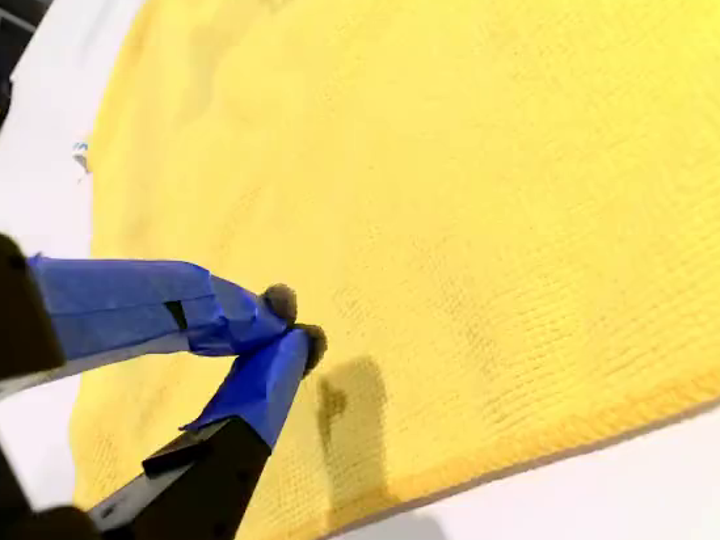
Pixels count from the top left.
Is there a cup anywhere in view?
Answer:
No
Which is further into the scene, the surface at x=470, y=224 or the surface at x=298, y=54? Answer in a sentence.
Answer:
Between the surface at x=470, y=224 and the surface at x=298, y=54, the greater distance from the camera belongs to the surface at x=298, y=54.
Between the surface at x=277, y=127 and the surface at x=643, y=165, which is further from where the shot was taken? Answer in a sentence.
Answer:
Comparing the surface at x=277, y=127 and the surface at x=643, y=165, the more distant object is the surface at x=277, y=127.
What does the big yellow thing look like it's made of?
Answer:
It seems to be made of a soft, textured fabric, perhaps microfiber or terry cloth.
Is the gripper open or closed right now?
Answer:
Closed, tips together
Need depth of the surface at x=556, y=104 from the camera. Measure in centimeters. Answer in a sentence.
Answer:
Relative to the camera, the surface at x=556, y=104 sits at a depth of 14.1 cm.
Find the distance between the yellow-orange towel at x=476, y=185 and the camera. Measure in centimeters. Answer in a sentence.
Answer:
Seen from the camera, the yellow-orange towel at x=476, y=185 lies at a depth of 14.9 cm.
